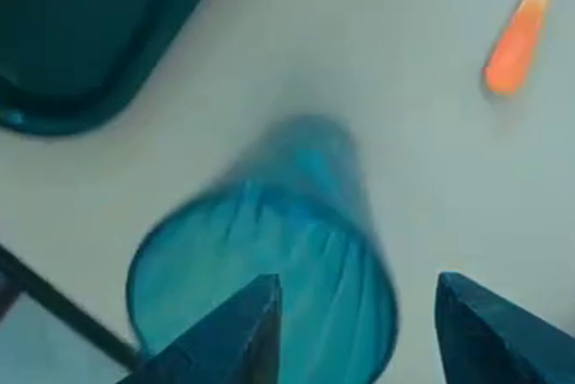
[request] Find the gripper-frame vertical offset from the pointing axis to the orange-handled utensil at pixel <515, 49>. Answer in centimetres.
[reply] up: 3.1 centimetres
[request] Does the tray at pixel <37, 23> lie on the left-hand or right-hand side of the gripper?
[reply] left
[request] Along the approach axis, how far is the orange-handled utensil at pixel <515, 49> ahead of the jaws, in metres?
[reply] 0.222 metres
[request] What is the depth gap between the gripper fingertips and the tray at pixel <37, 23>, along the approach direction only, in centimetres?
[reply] 24.7 centimetres
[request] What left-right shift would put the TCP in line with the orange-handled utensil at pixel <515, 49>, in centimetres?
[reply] right: 9.6 centimetres
